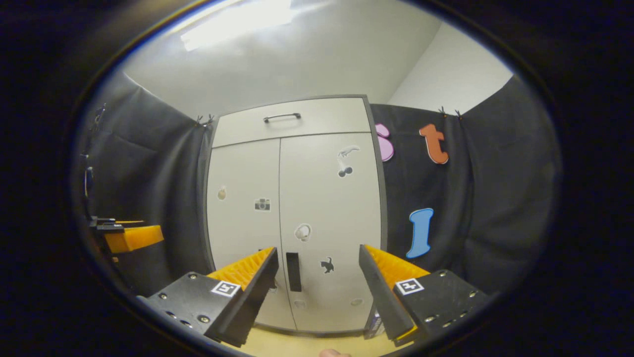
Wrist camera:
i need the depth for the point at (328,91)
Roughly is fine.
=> 1.79 m.
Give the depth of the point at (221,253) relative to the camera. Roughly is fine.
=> 0.37 m from the camera.
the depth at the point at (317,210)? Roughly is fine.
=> Its depth is about 0.37 m.
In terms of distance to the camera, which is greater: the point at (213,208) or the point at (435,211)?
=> The point at (435,211) is deeper.
